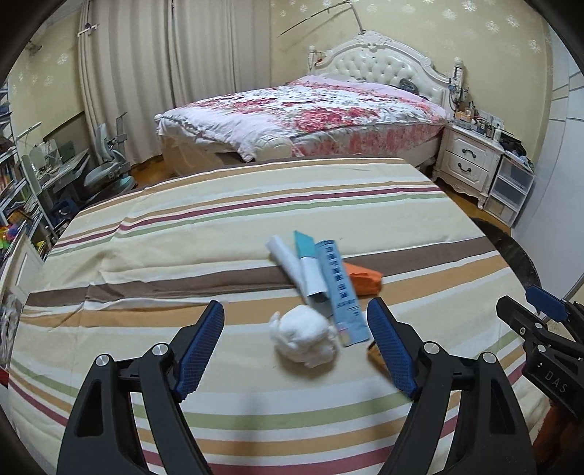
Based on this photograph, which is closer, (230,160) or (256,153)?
(256,153)

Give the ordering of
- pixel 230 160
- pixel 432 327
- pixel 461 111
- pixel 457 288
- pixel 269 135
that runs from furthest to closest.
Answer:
pixel 461 111 > pixel 230 160 > pixel 269 135 > pixel 457 288 > pixel 432 327

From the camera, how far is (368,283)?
7.34 inches

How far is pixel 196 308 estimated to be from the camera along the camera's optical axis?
0.186 meters

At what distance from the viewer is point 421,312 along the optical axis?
0.568 ft

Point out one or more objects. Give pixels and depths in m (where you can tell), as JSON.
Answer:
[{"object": "white nightstand", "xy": [471, 161], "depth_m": 1.244}, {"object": "cluttered desk", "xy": [55, 168]}, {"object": "light blue box", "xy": [339, 292], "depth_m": 0.174}, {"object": "striped cloth", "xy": [183, 256], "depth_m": 0.233}, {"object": "white tissue ball", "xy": [303, 338], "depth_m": 0.135}, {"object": "rolled white paper", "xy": [287, 261], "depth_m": 0.205}]

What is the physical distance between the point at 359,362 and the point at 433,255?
0.496 ft

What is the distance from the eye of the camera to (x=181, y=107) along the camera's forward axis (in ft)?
4.073

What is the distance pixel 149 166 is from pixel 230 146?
2.365m

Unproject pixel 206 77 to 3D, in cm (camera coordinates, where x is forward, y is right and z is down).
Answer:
(198.8, -108.1, -203.3)

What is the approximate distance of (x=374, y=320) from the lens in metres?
0.103

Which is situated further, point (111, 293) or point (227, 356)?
point (111, 293)

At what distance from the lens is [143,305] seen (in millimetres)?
184

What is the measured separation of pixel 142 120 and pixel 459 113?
323.5 centimetres

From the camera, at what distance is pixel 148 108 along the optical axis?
1.770m

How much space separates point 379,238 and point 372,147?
737 mm

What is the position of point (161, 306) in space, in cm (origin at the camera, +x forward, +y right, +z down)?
(18.5, -13.0, 5.9)

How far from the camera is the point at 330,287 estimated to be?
176 mm
